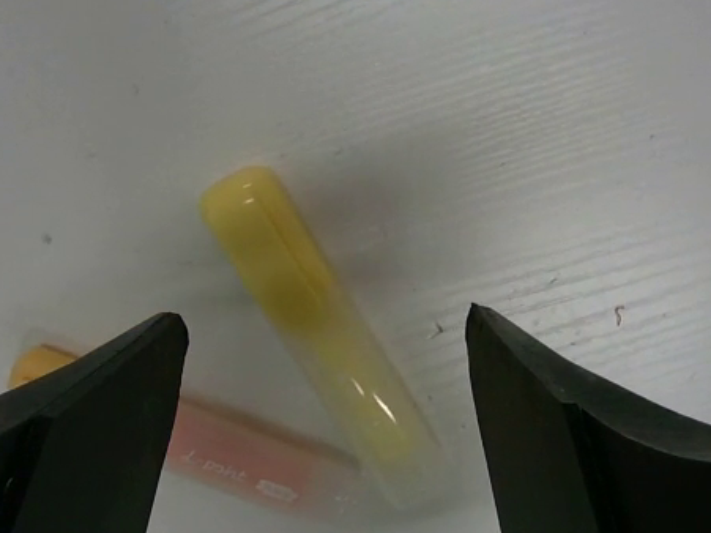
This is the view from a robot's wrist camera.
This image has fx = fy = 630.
The forward distance from the fingertips along the gripper's pointing direction to the yellow highlighter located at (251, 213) is 38 mm.
The lateral move that lines the hand up with the yellow highlighter is 21 mm left.
